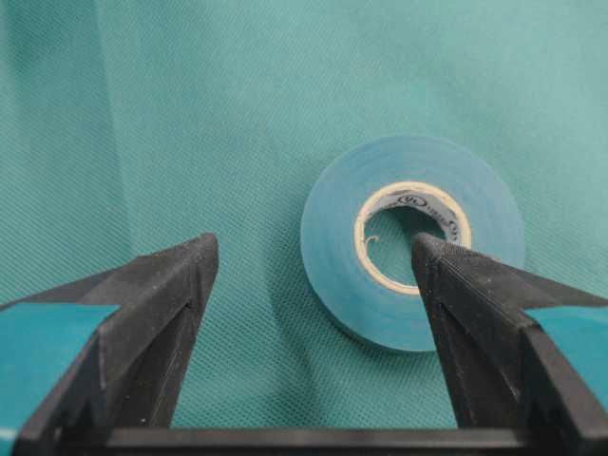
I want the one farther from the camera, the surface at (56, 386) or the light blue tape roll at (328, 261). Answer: the light blue tape roll at (328, 261)
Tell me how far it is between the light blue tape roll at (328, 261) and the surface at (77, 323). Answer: ~10.1 cm
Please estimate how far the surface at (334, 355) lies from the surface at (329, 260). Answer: ~3.2 cm
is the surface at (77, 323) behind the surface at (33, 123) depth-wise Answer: nope
